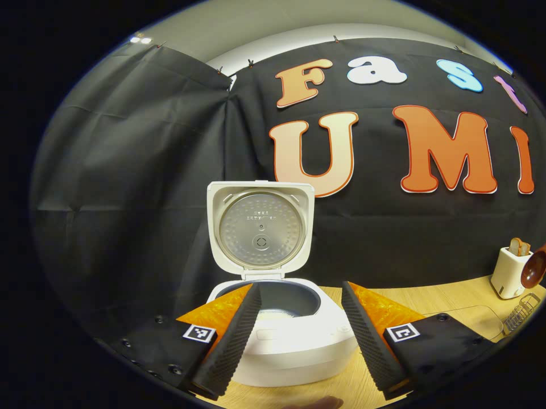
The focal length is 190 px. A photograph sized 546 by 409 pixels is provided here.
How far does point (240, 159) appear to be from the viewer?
32.79 inches

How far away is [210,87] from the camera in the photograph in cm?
85.6

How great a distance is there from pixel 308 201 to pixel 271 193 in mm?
87

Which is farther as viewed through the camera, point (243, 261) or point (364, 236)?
point (364, 236)

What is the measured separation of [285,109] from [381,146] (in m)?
0.430

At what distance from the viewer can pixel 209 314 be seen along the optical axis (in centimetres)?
9.1

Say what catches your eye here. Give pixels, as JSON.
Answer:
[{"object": "desk", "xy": [447, 298]}, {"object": "wire rack", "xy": [521, 313]}, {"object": "wooden spoon", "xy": [537, 264]}, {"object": "rice cooker", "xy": [282, 334]}, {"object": "toaster", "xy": [509, 273]}]

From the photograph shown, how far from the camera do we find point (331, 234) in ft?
1.829

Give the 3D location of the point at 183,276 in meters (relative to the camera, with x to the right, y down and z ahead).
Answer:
(-0.361, 0.315, 0.603)

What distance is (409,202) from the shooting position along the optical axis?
0.402 m

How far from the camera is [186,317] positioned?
0.275ft

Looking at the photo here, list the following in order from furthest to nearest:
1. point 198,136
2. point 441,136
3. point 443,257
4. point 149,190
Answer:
1. point 198,136
2. point 149,190
3. point 443,257
4. point 441,136

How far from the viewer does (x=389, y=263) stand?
472mm

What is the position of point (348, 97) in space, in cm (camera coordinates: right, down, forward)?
(24.6, -42.9, 49.4)

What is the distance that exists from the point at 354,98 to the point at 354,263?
64.9cm

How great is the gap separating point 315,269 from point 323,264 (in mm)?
42

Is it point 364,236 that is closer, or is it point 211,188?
point 211,188

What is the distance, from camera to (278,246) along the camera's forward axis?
0.425 meters
